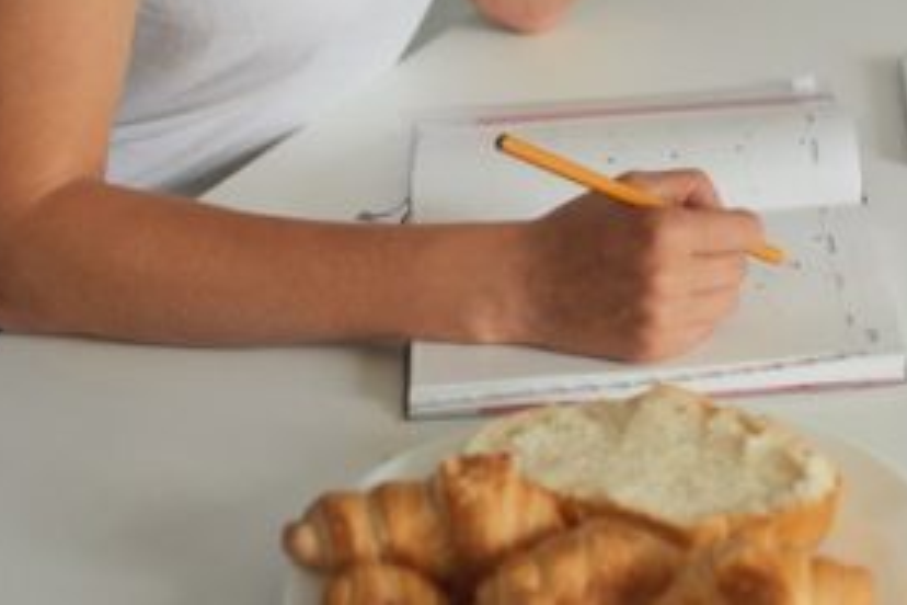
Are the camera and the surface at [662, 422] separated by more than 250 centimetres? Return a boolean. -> False
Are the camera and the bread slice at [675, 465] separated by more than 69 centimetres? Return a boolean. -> True
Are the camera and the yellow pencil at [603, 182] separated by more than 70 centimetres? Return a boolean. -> True
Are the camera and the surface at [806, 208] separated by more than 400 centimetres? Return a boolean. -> False
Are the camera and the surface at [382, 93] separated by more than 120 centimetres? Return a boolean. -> True
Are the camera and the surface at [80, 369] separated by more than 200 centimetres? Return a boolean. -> False
